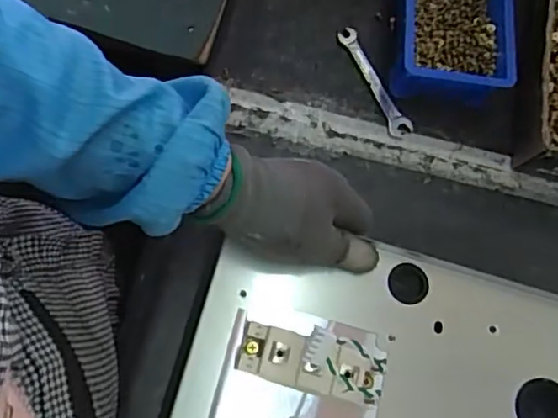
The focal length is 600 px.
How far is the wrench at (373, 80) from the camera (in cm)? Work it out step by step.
Edge pixels: (345, 28), (403, 134)
Real size across the view ≈ 11.5 cm
Size in the image = √((403 − 345)² + (134 − 28)²) = 121 px
Distance from the camera = focal length × real size / size in the image = 600 × 11.5 / 121 = 57.0 cm
